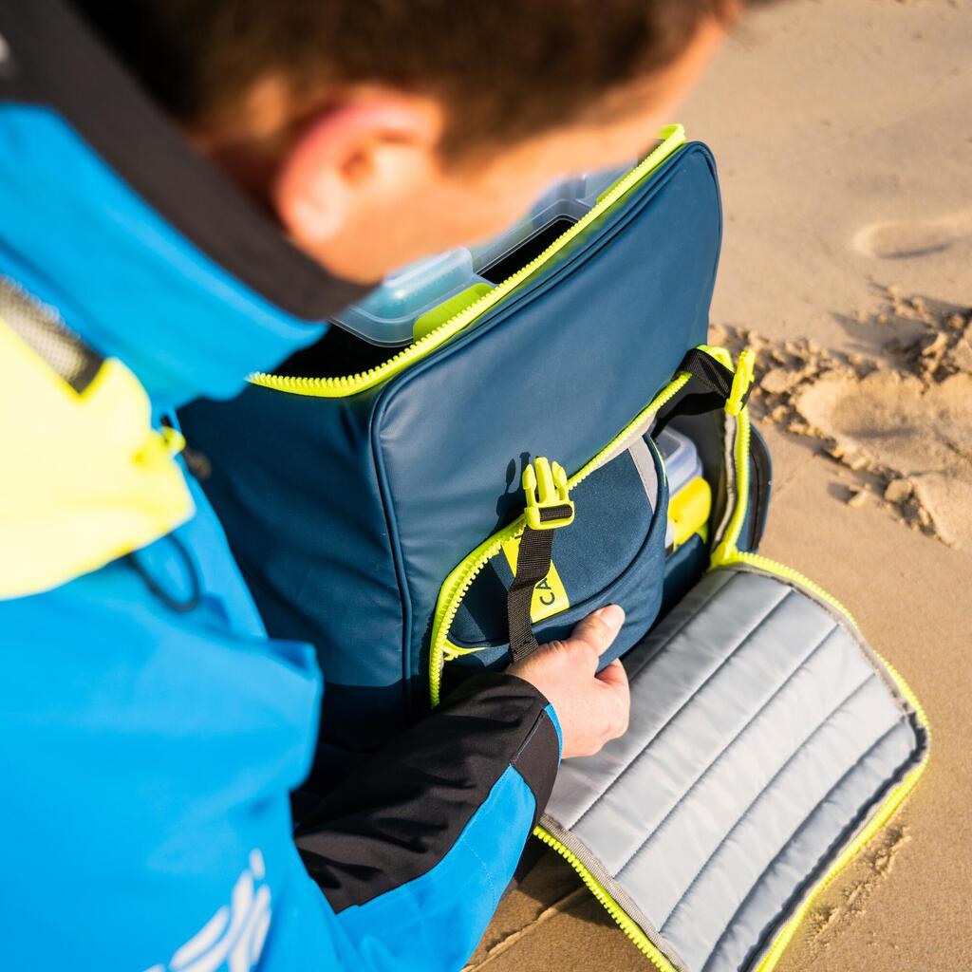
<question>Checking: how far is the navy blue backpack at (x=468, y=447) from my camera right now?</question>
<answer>about 1.115 m</answer>
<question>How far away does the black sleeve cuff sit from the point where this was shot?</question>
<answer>about 1.086 m</answer>
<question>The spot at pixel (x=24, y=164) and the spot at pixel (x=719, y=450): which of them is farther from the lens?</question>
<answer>the spot at pixel (x=719, y=450)</answer>
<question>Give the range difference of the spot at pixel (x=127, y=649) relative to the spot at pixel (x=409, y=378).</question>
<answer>about -0.274 m</answer>
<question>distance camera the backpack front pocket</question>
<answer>about 1.249 m</answer>
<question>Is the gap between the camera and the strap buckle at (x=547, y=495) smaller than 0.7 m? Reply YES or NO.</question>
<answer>NO</answer>
